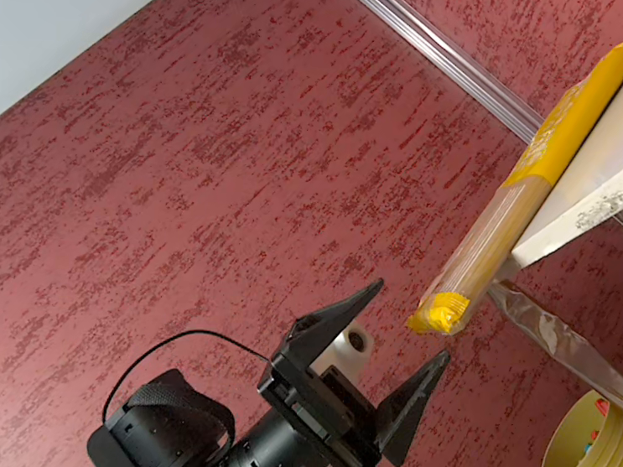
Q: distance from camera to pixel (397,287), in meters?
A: 0.782 meters.
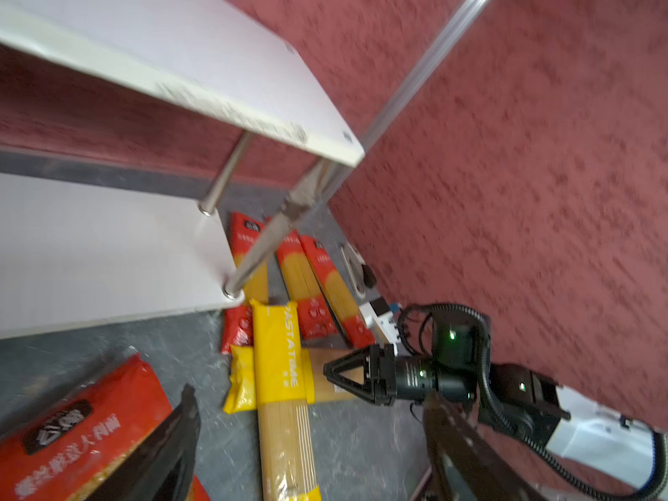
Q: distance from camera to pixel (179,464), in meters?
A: 0.078 meters.
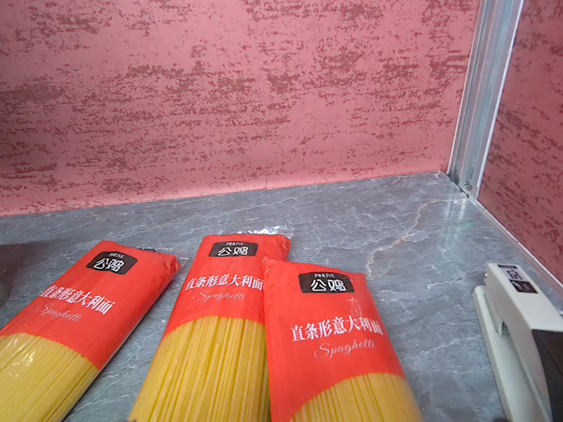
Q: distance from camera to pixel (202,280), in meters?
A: 0.285 meters.
